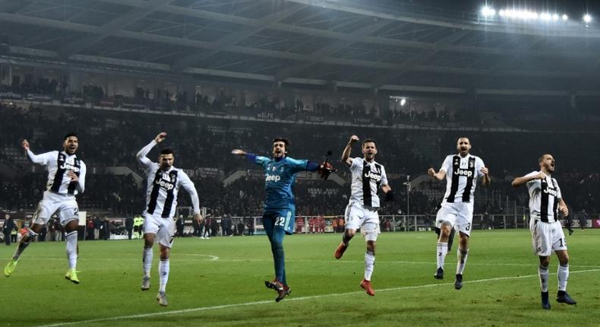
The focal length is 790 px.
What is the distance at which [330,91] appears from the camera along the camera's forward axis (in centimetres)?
7550

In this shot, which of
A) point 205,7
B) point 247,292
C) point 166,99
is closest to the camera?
point 247,292

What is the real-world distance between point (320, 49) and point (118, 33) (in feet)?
57.4

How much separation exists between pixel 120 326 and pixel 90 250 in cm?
2301

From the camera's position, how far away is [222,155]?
212ft

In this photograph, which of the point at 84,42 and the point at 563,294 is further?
the point at 84,42

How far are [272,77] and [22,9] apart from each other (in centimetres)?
2583

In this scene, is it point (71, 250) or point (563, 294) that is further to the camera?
point (71, 250)

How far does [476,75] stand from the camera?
76.9m

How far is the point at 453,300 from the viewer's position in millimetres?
12883

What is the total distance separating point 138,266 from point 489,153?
58743 mm

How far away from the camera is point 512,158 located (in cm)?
7581

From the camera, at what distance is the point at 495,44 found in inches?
2744

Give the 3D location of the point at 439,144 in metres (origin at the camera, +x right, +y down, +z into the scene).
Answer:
(13.71, -1.91, 77.81)

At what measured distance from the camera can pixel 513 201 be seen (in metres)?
68.2

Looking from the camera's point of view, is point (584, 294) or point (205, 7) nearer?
point (584, 294)

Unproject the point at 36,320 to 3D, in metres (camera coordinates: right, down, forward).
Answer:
(-3.74, 2.23, 11.24)

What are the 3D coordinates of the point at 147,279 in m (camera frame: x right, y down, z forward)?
(-2.87, 2.18, 14.90)

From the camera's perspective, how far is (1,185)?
5016 cm

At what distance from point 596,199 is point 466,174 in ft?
192

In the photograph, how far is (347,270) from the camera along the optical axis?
19.8 metres

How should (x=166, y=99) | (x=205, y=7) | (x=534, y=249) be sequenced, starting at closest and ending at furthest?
(x=534, y=249) → (x=205, y=7) → (x=166, y=99)

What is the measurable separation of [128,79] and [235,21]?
13.4m
